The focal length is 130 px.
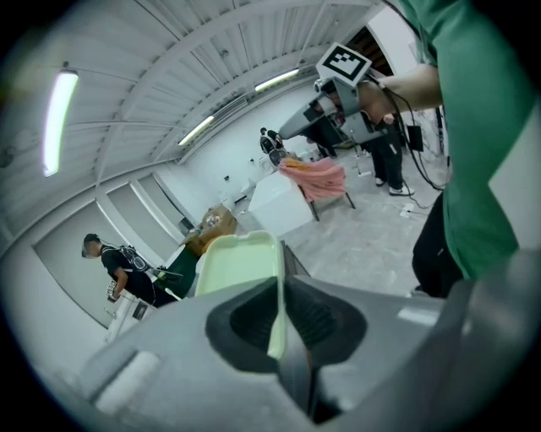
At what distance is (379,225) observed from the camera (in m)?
1.106

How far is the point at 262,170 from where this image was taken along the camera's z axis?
4.432 metres

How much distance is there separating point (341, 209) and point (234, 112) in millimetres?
4015

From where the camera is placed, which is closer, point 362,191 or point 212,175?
point 362,191

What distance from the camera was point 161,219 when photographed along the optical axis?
8.500ft

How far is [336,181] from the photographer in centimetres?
139.5

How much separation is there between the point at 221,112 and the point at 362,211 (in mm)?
4303

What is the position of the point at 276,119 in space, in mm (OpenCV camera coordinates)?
(-3, -3214, 3797)

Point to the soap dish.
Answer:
[238, 263]

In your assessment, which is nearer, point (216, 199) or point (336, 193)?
point (336, 193)

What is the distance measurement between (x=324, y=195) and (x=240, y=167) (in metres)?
3.762

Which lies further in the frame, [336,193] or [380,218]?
[336,193]

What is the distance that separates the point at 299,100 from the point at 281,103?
63.6cm

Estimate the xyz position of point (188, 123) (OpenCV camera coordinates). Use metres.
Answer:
(-2.110, -2.138, 2.309)

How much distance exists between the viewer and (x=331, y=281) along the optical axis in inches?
38.45

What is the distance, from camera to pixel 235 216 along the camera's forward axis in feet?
12.208

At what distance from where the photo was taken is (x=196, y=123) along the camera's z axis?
2803 millimetres

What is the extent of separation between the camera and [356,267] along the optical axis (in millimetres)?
953
